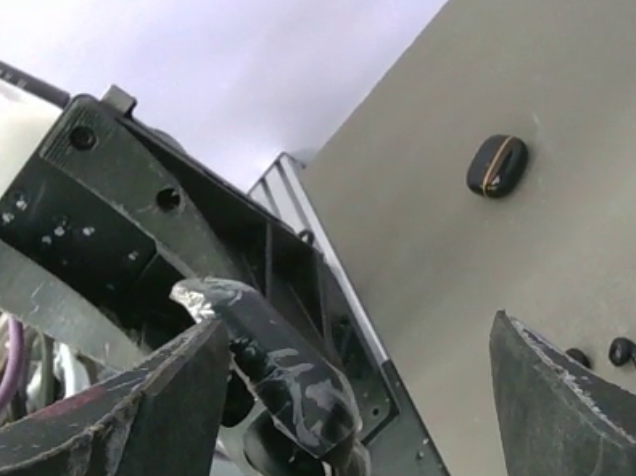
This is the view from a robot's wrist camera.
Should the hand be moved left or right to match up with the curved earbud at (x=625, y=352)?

Easy: right.

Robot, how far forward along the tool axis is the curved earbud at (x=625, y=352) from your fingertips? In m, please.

0.112m ahead.

